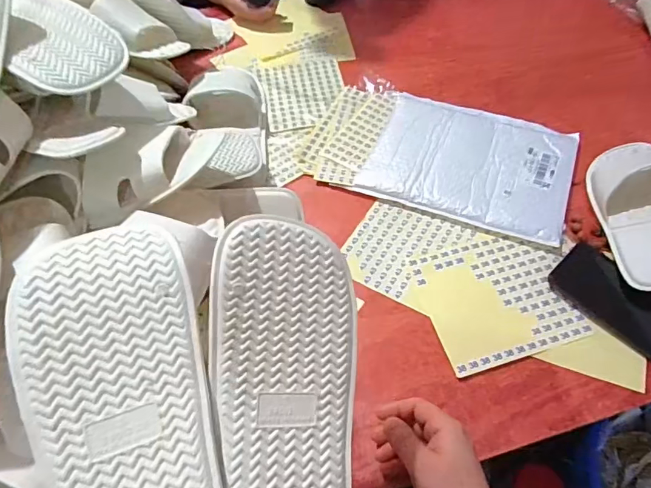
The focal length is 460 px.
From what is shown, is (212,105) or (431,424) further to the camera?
(212,105)

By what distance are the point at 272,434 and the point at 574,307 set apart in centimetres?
39.3

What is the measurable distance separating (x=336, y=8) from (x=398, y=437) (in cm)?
81.9

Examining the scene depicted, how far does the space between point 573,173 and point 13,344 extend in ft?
2.08

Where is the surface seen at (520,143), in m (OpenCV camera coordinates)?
(0.280, -0.143, 0.646)

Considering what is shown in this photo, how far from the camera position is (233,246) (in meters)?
0.31

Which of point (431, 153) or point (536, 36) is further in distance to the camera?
point (536, 36)

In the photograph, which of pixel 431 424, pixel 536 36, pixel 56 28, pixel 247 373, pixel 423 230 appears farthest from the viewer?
pixel 536 36

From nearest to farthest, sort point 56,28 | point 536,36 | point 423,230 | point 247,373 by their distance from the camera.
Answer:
point 247,373
point 56,28
point 423,230
point 536,36

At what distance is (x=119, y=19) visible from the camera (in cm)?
65.7

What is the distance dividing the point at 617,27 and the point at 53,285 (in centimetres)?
95.8

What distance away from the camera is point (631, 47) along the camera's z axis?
769mm

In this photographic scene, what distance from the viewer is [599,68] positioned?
75.1cm

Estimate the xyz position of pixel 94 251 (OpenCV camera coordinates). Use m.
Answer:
(-0.141, 0.005, 0.296)

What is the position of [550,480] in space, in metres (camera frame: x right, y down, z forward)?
(0.385, 0.405, 0.752)

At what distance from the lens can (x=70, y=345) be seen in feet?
0.89

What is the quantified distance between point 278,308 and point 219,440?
86 millimetres

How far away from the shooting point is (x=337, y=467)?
0.941 ft

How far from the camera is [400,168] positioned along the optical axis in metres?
0.64

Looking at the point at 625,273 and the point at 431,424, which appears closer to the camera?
the point at 431,424

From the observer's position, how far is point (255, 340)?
0.981 ft

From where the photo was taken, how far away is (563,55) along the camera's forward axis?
78.0cm

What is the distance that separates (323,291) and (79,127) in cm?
37.0
